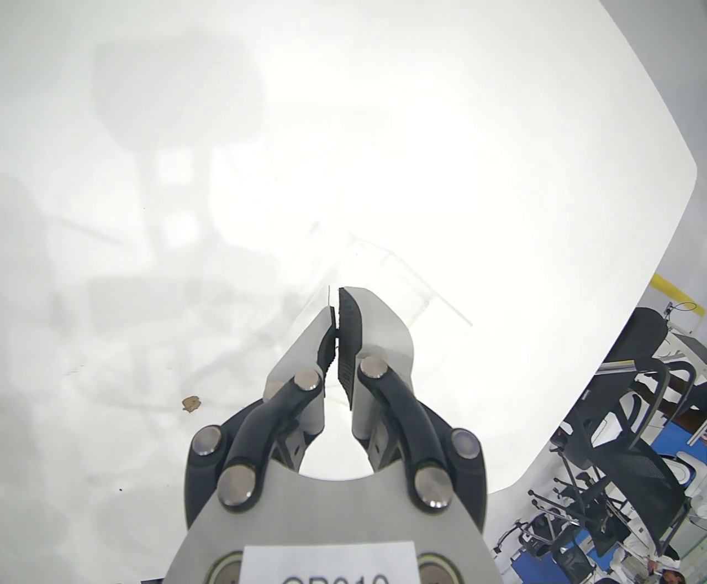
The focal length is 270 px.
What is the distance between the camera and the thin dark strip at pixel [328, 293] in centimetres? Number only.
18.4
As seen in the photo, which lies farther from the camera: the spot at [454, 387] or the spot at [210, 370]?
spot at [454, 387]
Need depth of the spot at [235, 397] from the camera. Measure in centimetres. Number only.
18.8
